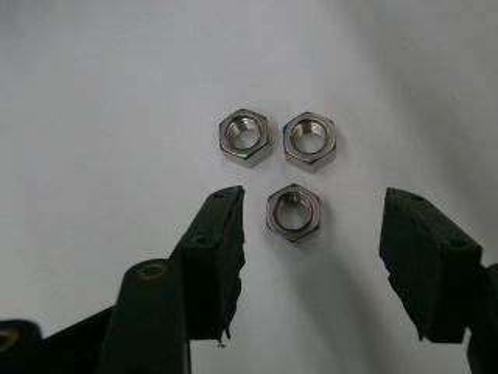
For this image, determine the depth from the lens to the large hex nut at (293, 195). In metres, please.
approximately 0.136 metres
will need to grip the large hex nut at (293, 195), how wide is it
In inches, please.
approximately 0.8 inches
